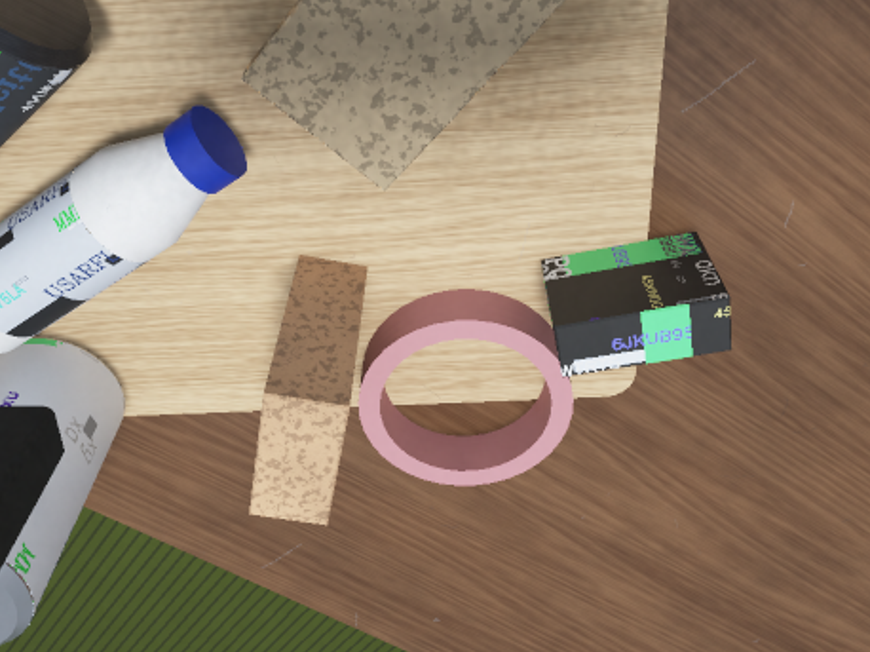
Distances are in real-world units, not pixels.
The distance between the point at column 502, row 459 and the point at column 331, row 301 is 0.12 m.
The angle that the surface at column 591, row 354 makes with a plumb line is 90°.
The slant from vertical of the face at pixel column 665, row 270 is 0°.
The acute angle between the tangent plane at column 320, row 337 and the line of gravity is 0°.
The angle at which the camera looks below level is 55°.
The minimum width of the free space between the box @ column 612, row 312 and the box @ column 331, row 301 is 0.07 m.
